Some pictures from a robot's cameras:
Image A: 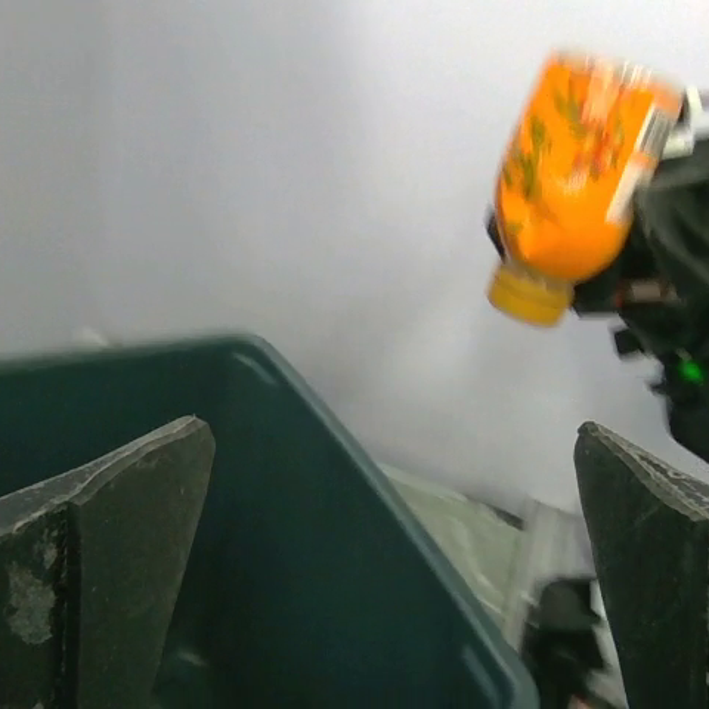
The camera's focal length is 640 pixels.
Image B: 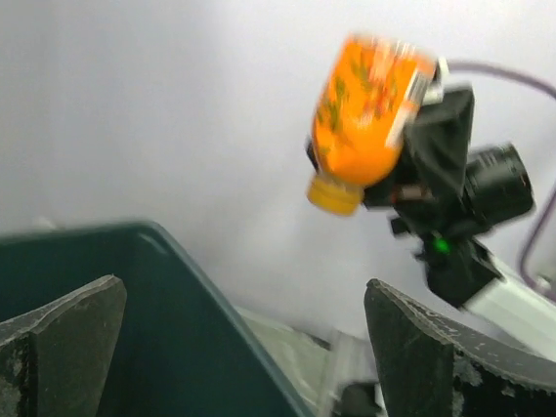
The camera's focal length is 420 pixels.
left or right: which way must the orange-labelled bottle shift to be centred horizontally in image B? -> left
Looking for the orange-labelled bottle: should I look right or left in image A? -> right
